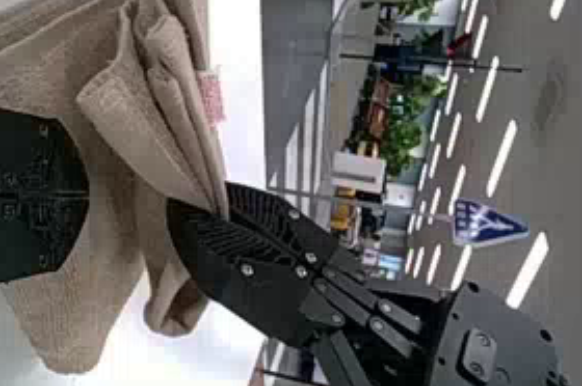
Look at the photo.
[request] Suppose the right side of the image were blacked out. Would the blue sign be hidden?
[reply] yes
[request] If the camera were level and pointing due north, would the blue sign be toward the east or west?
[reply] east
